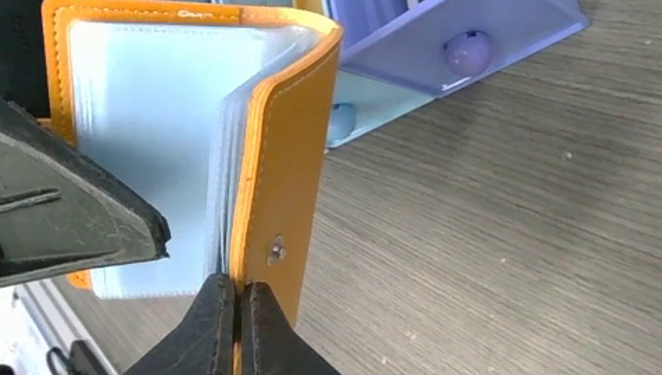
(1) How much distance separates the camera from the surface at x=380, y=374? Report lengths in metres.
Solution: about 0.319 metres
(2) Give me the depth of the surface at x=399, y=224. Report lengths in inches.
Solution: about 12.6 inches
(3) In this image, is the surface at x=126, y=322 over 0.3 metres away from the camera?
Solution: yes
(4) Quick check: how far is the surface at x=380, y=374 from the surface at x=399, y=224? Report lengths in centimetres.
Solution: about 8.0 centimetres
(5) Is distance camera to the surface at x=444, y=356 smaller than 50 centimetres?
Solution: yes
